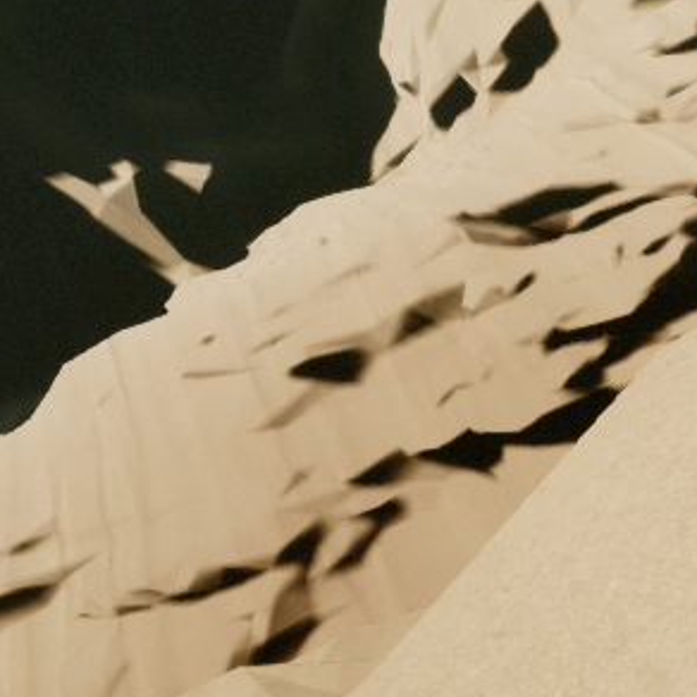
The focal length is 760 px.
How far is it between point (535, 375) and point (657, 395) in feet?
29.2

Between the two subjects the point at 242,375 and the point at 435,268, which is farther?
the point at 242,375

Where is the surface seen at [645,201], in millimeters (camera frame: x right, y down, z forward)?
(4041, -2014, 10355)

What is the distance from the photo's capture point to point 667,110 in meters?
11.5

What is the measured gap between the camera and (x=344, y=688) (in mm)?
3884

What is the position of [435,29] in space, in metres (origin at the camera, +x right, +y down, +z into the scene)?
(1.92, -7.04, 16.59)

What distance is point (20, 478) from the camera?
13.2m

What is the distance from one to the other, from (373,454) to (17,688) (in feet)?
20.0

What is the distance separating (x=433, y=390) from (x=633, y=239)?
11.3 ft

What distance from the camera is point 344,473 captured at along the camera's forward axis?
36.4 feet

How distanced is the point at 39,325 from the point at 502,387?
43.5ft

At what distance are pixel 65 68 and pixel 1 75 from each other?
7.02 feet

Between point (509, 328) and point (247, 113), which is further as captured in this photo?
point (247, 113)

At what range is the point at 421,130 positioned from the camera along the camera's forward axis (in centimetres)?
1953

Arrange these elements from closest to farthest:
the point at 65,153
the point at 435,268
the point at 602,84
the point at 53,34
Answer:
the point at 435,268 < the point at 602,84 < the point at 65,153 < the point at 53,34

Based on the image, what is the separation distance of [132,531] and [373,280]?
17.6 ft

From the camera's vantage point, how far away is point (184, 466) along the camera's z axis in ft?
39.9

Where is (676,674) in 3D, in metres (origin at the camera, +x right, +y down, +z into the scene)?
(0.32, 0.31, 0.75)

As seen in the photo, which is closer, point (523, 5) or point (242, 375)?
point (242, 375)

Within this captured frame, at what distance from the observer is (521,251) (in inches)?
430

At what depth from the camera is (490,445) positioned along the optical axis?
10.9 metres

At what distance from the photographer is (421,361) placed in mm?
11517

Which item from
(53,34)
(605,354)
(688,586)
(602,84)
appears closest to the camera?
(688,586)
